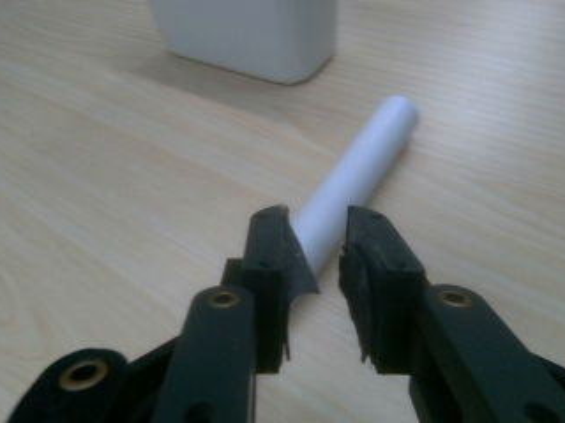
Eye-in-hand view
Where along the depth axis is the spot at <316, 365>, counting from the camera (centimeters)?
16.1 centimeters
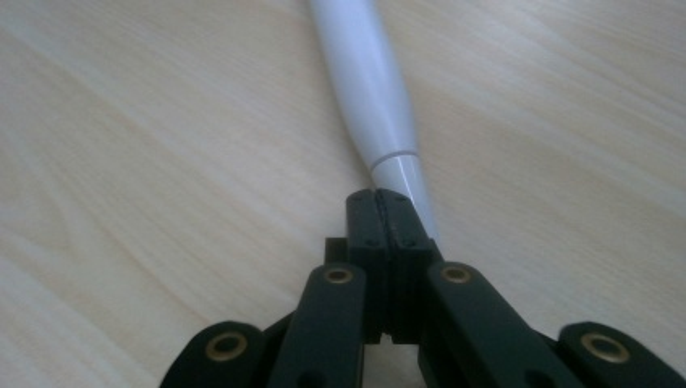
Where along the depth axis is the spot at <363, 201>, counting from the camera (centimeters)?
9.3 centimeters
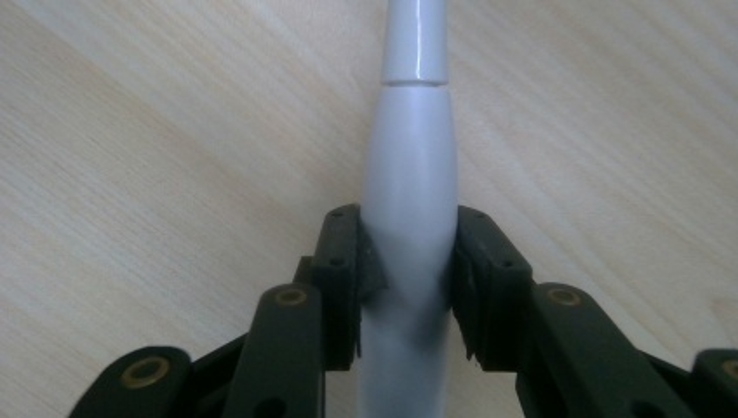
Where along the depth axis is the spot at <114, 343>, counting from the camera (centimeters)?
13.5 centimeters
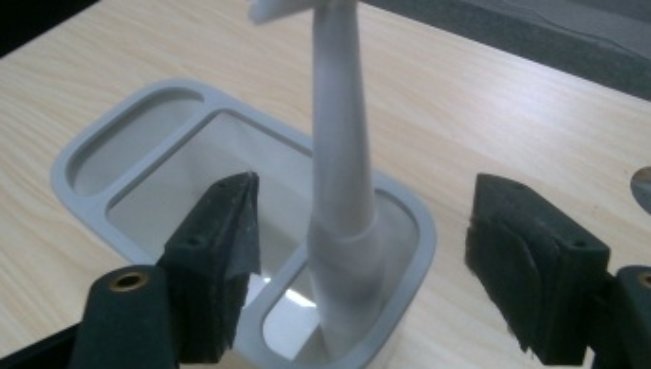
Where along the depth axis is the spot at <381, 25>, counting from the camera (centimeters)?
38.7 centimeters
